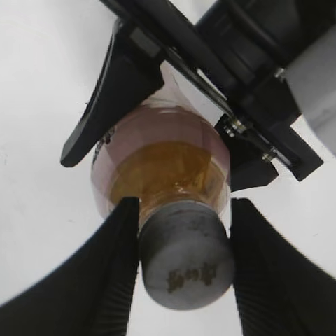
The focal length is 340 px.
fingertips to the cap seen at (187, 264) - 0.028 metres
